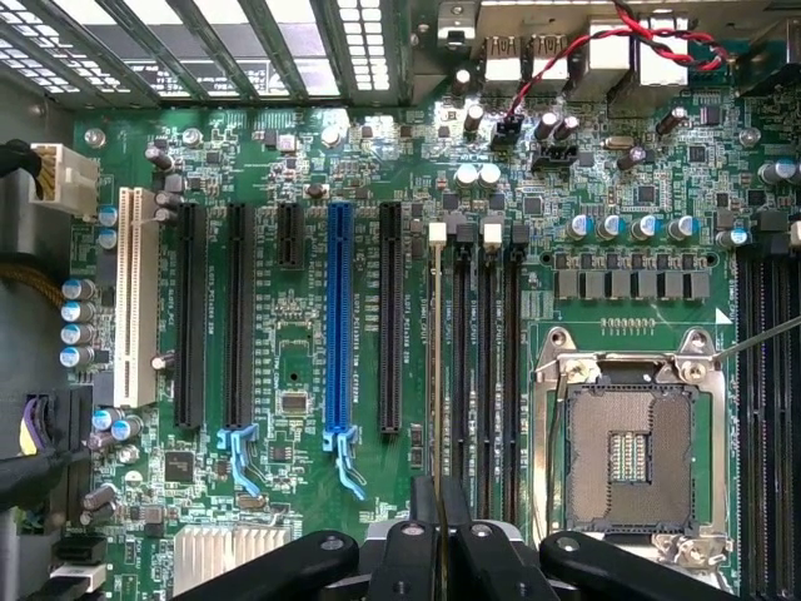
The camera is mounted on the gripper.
Can the hand, opened 0.064 m, get around the bare CPU socket near (628, 452)? Reply YES or NO. -> YES
